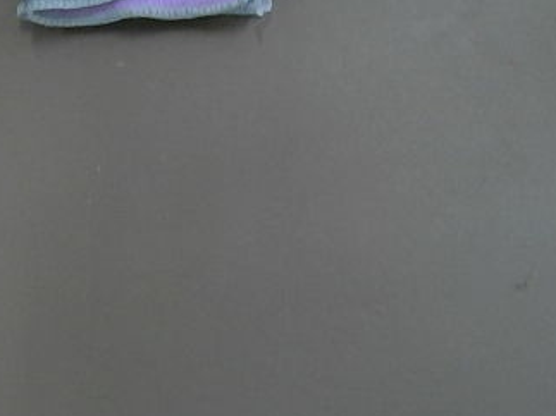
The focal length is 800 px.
**Question:** Estimate the distance from the camera to the point at 427,122. [cm] No need to be exact. Digits only.
**Answer:** 34

**Question:** Estimate the distance from the camera to the point at 508,110. [cm] No need to be exact. Digits only.
**Answer:** 33

**Question:** Estimate the distance from the camera to the point at 501,301. [cm] No need to be exact. Digits only.
**Answer:** 30

**Question:** Estimate the distance from the camera to the point at 498,43. [cm] No need to be exact. Digits only.
**Answer:** 35

**Question:** Estimate the distance from the camera to the point at 50,284. [cm] No need to be exact. Digits only.
**Answer:** 33

**Question:** Estimate the distance from the camera to the point at 142,389. [cm] No need to be exact. Digits only.
**Answer:** 31

**Question:** Distance of the point at 6,47 from the lens, in cm? No need to be exact. Digits only.
**Answer:** 38

**Question:** Estimate the real-world distance between the point at 498,43 and the point at 501,301. [cm] No need to be exact. Digits only.
**Answer:** 11

